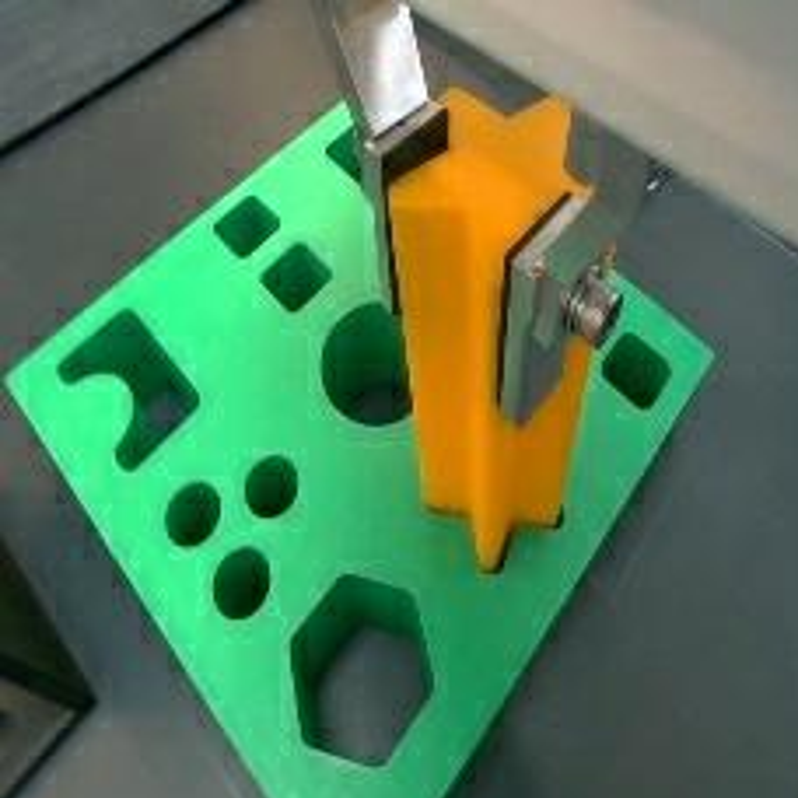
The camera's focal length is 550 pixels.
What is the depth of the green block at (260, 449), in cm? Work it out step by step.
Real span ≈ 24.0 cm
Edges: (68, 329), (546, 628)
Span in the image = √((546 - 68)² + (628 - 329)²) = 564 px
Distance = focal length × real span / span in the image = 550 × 24.0 / 564 = 23.4 cm
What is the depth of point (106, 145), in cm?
37.8
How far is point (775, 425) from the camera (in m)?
0.300
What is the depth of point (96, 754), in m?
0.233
